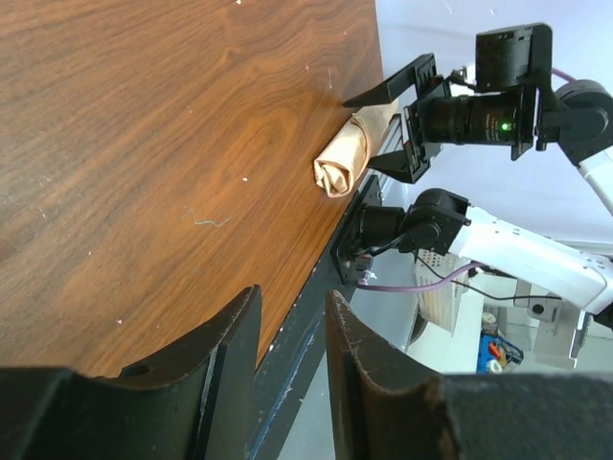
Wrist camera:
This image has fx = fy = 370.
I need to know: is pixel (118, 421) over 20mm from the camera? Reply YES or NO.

YES

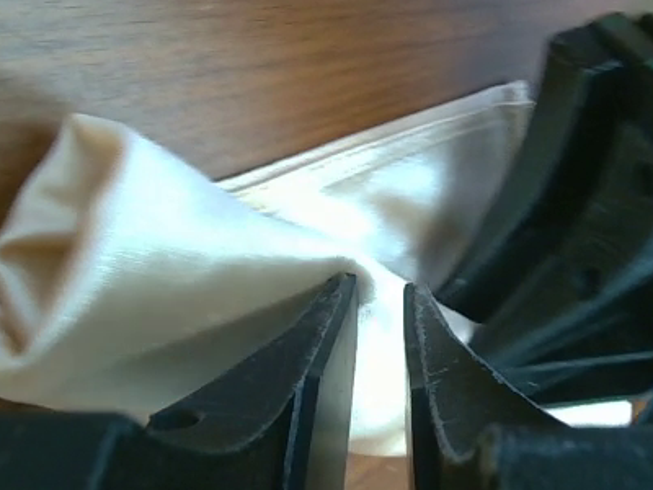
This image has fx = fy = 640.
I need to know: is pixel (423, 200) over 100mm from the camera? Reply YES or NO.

YES

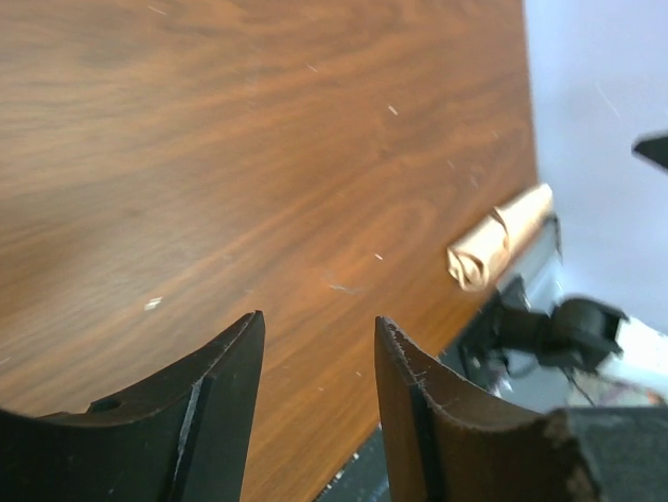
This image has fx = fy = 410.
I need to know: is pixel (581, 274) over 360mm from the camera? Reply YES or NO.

YES

